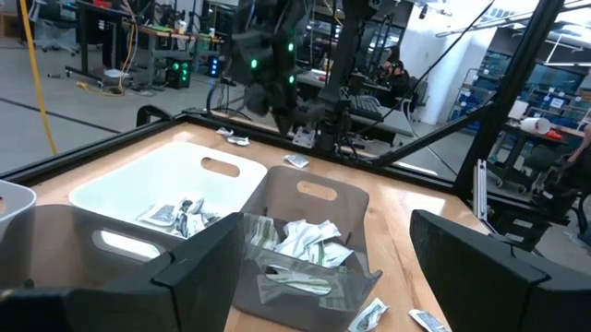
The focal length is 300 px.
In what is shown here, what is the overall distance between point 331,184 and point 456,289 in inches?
13.67

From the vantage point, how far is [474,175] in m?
0.692

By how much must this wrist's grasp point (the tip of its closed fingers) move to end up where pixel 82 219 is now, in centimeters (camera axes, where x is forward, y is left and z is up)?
(12.5, 18.1, -2.1)

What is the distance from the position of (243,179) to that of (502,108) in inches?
25.15

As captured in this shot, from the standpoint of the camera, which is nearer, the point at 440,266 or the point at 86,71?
the point at 440,266

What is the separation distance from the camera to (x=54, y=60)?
426.4 centimetres

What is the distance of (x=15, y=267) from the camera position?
0.218m

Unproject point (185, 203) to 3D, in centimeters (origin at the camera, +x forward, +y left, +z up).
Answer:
(38.1, 14.4, -4.4)

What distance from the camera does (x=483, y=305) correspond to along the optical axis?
0.229ft

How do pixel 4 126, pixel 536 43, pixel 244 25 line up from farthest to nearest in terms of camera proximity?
1. pixel 4 126
2. pixel 536 43
3. pixel 244 25

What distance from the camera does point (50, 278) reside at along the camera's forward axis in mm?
241

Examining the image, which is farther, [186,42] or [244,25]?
[186,42]

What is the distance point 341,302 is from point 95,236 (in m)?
0.216

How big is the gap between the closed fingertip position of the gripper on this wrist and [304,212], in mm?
330

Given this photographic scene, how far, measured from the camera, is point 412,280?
395 millimetres

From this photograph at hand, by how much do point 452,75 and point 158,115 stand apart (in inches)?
174.22

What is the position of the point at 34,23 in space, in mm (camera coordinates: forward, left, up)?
(4119, 3661, 2025)

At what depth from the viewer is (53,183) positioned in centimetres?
39.2

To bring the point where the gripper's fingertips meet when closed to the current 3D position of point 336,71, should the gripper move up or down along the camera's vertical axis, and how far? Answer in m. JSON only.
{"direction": "up", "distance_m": 0.237}

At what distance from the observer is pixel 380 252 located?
1.457 ft

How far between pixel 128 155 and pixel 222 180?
0.218m

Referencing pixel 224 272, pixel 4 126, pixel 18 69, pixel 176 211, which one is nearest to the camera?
pixel 224 272

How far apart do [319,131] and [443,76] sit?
4.148 meters

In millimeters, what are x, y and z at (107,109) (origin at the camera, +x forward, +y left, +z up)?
(3055, 1963, 616)

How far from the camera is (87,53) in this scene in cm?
374.7

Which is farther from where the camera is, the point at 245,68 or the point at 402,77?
the point at 402,77

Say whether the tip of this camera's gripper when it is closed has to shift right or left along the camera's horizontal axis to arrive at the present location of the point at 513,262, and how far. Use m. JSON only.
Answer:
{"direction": "right", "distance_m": 0.037}
